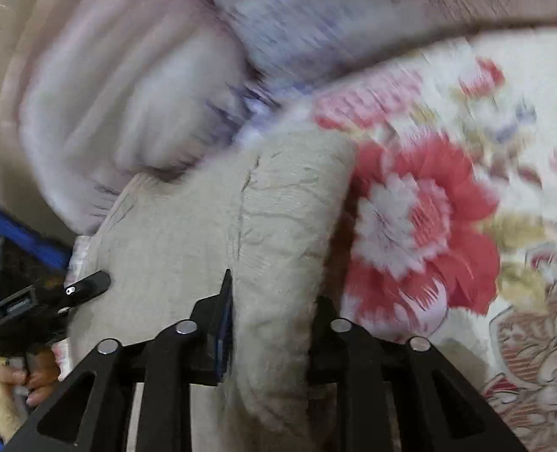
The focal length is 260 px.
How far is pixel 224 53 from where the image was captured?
0.21m

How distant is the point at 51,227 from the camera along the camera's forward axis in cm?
72.0

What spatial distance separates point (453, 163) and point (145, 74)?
0.27 meters

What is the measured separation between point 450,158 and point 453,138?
0.01 m

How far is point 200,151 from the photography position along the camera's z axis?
0.27 m

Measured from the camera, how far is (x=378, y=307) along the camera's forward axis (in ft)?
0.38

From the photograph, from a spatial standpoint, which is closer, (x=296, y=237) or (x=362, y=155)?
(x=296, y=237)

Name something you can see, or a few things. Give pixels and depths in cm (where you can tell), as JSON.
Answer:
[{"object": "sweater", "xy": [222, 224]}, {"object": "bedspread", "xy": [477, 190], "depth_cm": 10.7}]

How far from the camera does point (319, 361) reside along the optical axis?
73 mm

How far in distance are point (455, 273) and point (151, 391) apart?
0.12 metres

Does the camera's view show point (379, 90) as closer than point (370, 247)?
No

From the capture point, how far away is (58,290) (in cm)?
16.5

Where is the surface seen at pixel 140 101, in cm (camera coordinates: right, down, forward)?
(-14.1, -12.8, 22.3)

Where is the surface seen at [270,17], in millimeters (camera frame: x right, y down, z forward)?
(-4, -174, 170)

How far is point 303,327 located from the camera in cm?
8.5

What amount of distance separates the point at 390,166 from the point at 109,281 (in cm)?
23.5

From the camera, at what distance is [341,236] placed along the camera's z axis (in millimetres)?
147

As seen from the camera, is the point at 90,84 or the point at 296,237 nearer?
the point at 296,237
